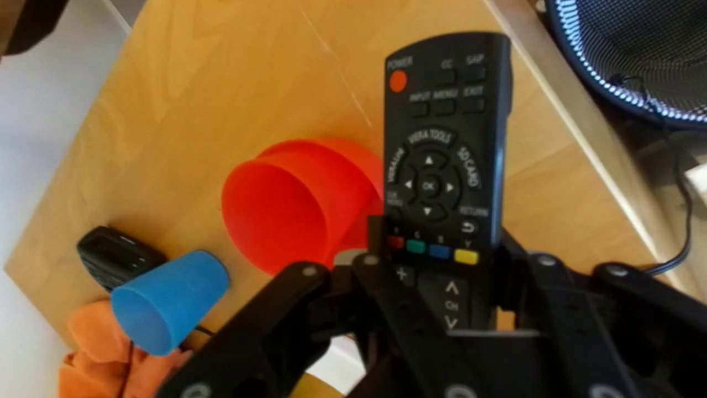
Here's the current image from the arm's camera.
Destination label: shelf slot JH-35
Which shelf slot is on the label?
JH-35
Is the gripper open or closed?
closed on an object
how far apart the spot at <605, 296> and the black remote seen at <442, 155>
roughly 6.3 cm
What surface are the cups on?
a light wooden surface
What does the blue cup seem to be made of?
The blue cup seems to be made of plastic.
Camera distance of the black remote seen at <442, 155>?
roughly 13.5 cm
